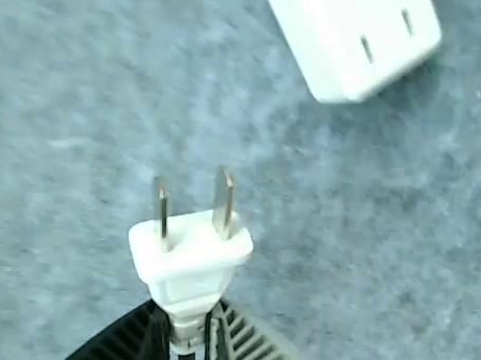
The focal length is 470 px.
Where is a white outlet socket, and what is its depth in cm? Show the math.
Position in the image: (357, 40)
Edges: (290, 48), (437, 48)
Apparent size = 437 - 290 = 147 px
Real size: about 3.6 cm
Depth = focal length * real size / apparent size = 470 * 3.6 / 147 = 11.5 cm
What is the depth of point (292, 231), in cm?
15.8
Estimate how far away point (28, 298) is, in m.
0.177
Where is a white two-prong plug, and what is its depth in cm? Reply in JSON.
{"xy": [188, 255], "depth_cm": 10.1}
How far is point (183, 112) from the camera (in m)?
0.141
